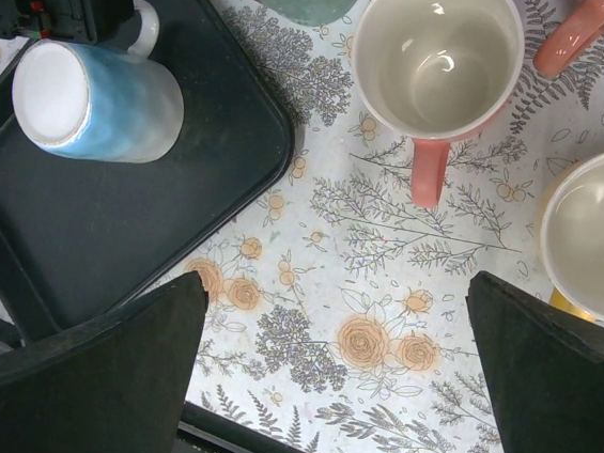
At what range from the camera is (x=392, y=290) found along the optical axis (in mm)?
340

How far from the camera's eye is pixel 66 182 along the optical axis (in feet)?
1.484

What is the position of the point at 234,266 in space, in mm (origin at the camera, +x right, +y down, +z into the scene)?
(-55, 33, 391)

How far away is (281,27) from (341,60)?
56 millimetres

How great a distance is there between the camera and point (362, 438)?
1.183 feet

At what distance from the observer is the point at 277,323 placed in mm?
380

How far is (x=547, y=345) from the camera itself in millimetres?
89

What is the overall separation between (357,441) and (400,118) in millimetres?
252

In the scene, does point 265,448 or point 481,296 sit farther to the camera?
point 265,448

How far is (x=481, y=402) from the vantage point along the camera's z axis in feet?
1.057

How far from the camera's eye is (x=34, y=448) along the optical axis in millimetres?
70

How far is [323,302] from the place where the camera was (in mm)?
362

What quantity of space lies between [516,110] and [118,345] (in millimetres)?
287

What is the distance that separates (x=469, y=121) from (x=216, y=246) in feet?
0.735

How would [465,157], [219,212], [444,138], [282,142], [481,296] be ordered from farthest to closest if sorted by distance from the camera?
[219,212], [282,142], [465,157], [444,138], [481,296]

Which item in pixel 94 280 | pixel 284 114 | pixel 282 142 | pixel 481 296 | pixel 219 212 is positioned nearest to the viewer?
pixel 481 296

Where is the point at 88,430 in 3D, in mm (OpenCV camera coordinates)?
(-38, 36, 84)

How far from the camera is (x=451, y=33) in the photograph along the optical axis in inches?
11.32

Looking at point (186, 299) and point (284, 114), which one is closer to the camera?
point (186, 299)

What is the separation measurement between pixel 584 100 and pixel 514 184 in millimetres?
67

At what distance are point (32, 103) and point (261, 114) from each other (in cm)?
15.5

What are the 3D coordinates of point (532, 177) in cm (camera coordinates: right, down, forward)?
(15.3, -3.2, 29.5)
